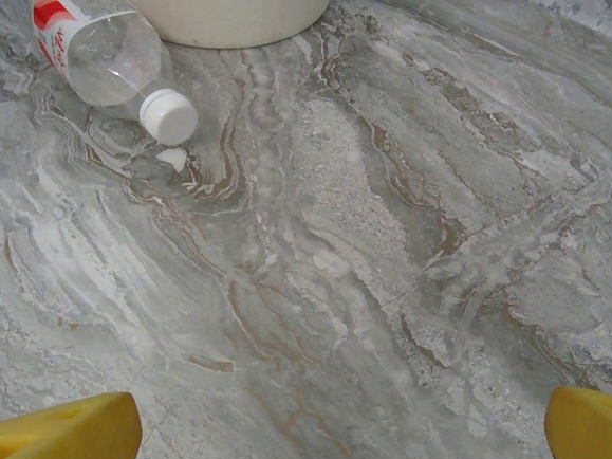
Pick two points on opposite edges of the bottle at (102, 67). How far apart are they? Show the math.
Physical size: about 6.6 cm
Opposite edges: (75, 91), (151, 26)
Size in pixels = sqrt((151 - 75)^2 + (91 - 26)^2) = 100 px
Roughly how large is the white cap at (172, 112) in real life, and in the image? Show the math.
Physical size: about 3.1 cm
Opposite edges: (151, 134), (187, 98)
Size in pixels = sqrt((187 - 151)^2 + (134 - 98)^2) = 51 px
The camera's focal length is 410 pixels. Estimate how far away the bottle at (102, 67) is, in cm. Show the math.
Distance = focal length * physical size / size in pixels = 410 * 6.6 / 100 = 27.1 cm
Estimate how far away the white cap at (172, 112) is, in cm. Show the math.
Distance = focal length * physical size / size in pixels = 410 * 3.1 / 51 = 24.9 cm
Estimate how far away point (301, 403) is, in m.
0.219
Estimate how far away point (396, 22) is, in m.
0.402
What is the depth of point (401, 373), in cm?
23.4
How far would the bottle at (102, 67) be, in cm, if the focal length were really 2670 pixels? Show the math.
Distance = focal length * physical size / size in pixels = 2670 * 6.6 / 100 = 176.2 cm
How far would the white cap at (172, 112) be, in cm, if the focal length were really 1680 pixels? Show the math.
Distance = focal length * physical size / size in pixels = 1680 * 3.1 / 51 = 102.1 cm
